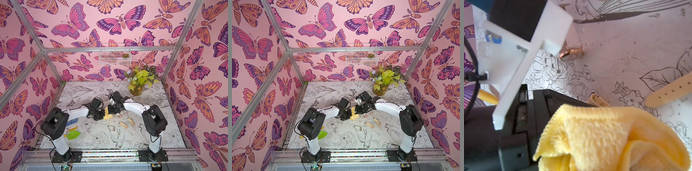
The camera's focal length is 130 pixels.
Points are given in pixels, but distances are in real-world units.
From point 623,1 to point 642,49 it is 5.2 centimetres.
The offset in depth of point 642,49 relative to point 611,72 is -2.9 centimetres.
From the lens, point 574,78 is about 20.0 centimetres away.
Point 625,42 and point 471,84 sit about 63.5 centimetres from each other.
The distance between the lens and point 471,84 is 57.5 centimetres.
